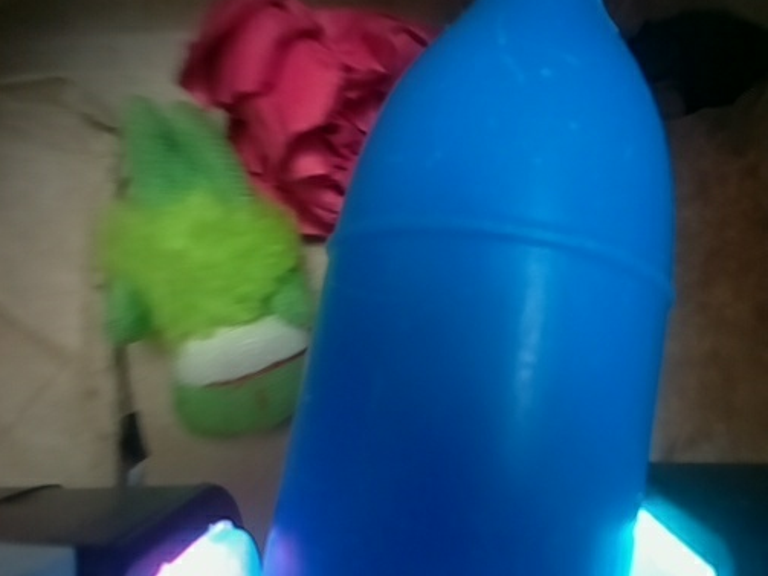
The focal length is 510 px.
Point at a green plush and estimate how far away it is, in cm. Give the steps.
Location: (205, 292)
Edge pixels: (180, 420), (232, 150)
Apparent size = √((232 − 180)² + (420 − 150)²) = 275 px
Physical size ≈ 6.3 cm
Depth = focal length × physical size ÷ apparent size = 510 × 6.3 ÷ 275 = 11.7 cm
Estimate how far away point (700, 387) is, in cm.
15.8
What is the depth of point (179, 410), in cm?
11.7
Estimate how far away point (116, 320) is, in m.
0.106
